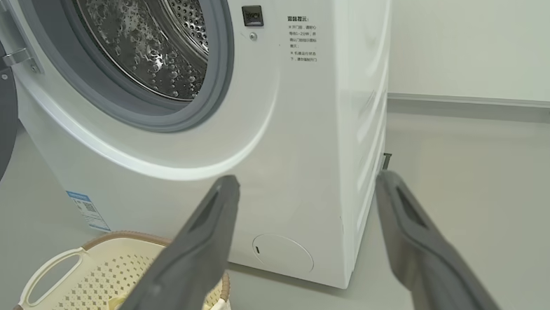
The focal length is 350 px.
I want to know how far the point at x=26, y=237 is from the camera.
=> Around 85.6 cm.
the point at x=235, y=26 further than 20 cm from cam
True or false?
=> true
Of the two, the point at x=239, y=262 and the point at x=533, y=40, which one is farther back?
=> The point at x=533, y=40.
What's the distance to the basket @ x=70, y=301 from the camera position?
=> Around 57.2 cm.
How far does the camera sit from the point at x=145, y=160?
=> Its depth is about 59.6 cm.
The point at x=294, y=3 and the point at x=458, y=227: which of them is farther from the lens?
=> The point at x=458, y=227 sits farther back.
